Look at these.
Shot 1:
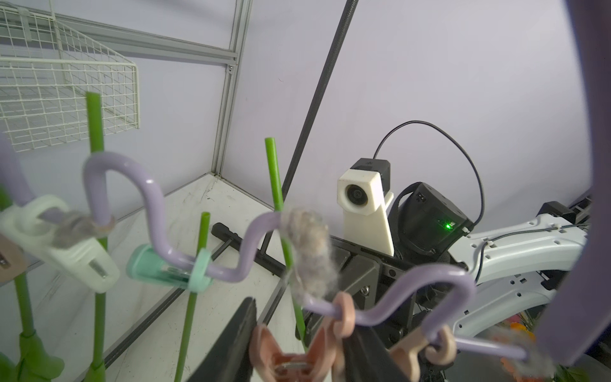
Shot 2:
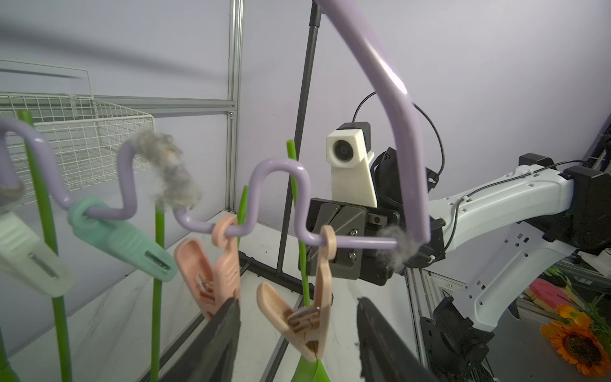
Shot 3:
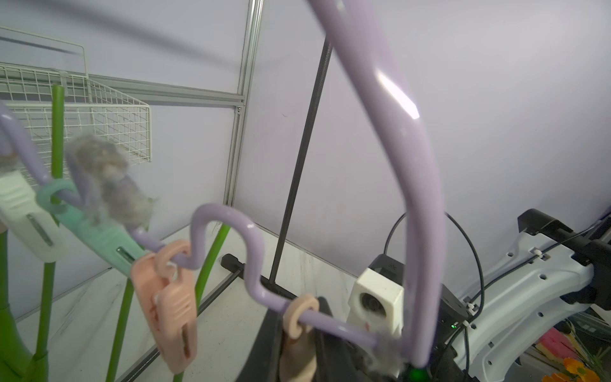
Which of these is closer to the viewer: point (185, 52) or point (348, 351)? Point (348, 351).
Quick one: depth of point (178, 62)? 0.504 m.
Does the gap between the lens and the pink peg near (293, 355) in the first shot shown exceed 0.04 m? Yep.
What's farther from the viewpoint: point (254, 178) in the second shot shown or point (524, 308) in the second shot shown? Point (524, 308) in the second shot shown.
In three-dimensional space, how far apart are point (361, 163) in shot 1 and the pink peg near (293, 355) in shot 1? 0.157 m.
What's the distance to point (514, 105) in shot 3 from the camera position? 0.499 m.
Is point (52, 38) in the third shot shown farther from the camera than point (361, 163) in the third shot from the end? Yep.
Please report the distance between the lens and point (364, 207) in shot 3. 0.696 m.
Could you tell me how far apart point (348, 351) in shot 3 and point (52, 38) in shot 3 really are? 0.514 m.
